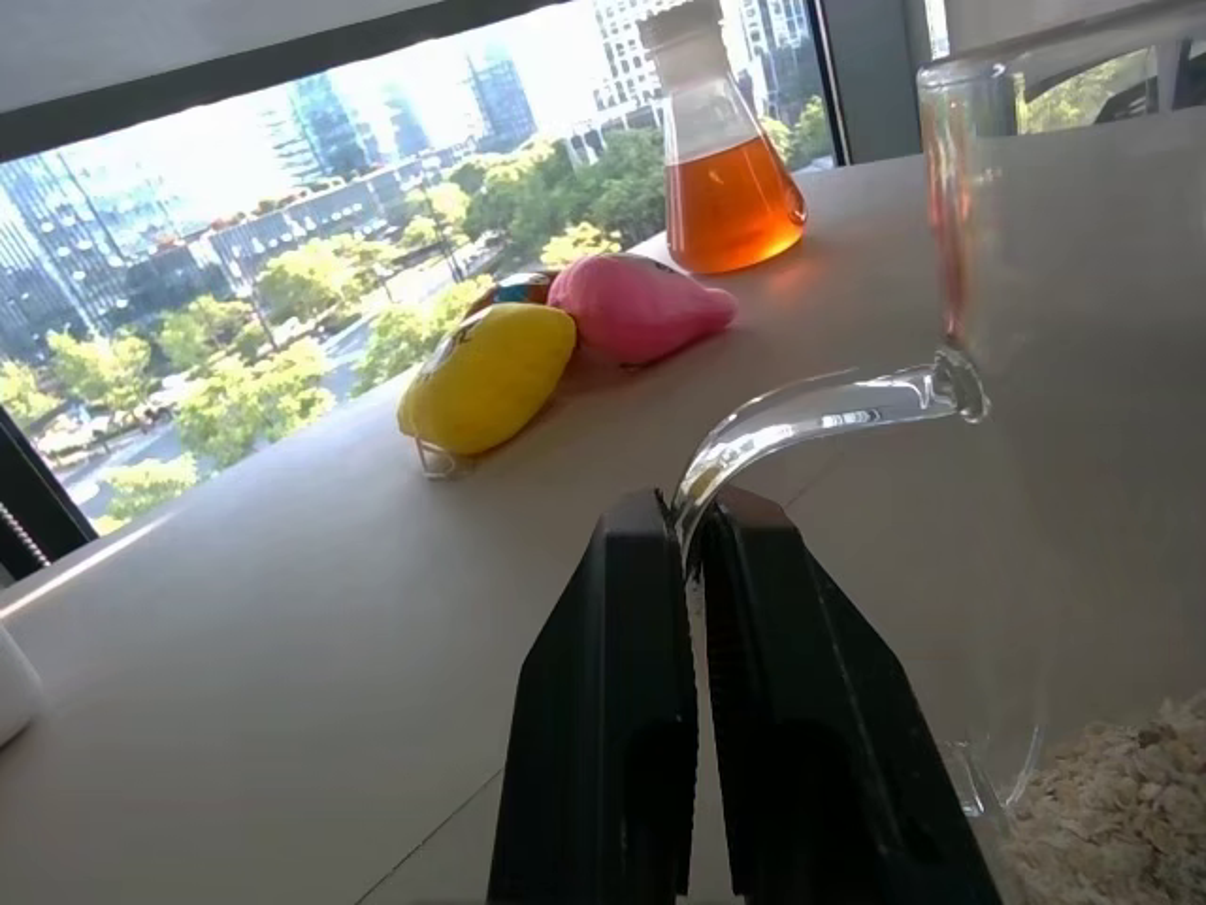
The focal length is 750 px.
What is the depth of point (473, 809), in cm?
17.2
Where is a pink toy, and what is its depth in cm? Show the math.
Position in the image: (634, 306)
Edge pixels: (557, 277), (699, 338)
Size in pixels = √((699 - 557)² + (338 - 277)²) = 155 px
Physical size ≈ 8.3 cm
Depth = focal length · physical size / size in pixels = 750 · 8.3 / 155 = 40.2 cm
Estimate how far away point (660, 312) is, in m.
0.385
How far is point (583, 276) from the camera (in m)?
0.394
